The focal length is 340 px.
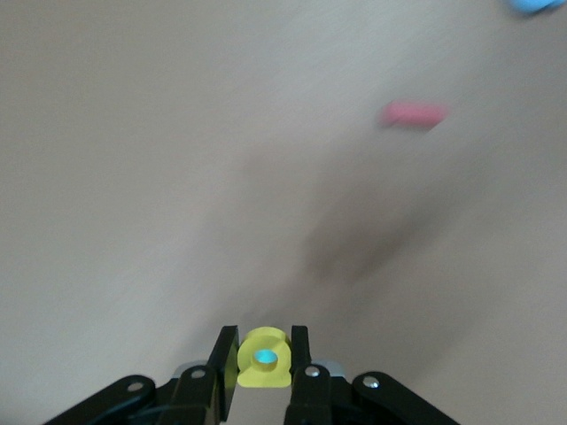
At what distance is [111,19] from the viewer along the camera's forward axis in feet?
0.586

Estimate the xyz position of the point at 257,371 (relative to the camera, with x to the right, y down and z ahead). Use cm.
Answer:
(-1.3, 6.8, 14.9)

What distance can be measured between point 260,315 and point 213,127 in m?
0.115

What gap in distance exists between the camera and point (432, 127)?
0.173 m

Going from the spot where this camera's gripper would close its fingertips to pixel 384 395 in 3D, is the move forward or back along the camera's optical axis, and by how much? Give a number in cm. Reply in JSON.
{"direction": "back", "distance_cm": 6.2}

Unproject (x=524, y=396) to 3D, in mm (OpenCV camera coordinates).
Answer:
(143, 108, 205)

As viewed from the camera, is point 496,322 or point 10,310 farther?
point 10,310

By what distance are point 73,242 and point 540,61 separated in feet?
0.900

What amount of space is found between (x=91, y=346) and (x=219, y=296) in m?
0.102

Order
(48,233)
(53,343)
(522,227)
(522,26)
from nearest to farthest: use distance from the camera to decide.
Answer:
(522,26), (522,227), (48,233), (53,343)

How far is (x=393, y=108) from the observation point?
17.1cm

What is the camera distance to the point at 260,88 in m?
0.179

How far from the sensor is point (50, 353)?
0.237m

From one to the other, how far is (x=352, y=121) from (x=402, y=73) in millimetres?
33

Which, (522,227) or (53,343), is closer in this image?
(522,227)

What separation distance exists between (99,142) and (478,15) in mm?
208

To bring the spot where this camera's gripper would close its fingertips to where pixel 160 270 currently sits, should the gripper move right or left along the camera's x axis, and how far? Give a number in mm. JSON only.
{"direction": "left", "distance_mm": 67}

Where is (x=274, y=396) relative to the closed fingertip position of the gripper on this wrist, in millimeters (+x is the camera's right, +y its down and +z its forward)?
(2, 56, 60)

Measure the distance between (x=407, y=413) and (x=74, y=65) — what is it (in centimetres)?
22.3

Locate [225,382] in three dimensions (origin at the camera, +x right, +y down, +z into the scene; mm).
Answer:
(-23, 62, 128)

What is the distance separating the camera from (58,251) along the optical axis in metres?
0.216

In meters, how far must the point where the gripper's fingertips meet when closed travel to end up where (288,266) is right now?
0.051

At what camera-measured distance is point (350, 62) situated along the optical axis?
0.171 metres

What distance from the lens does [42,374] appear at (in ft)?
0.795

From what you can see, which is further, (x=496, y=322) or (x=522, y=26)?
(x=496, y=322)

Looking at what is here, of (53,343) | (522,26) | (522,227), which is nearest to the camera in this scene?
(522,26)

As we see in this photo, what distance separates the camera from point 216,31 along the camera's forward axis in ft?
0.572
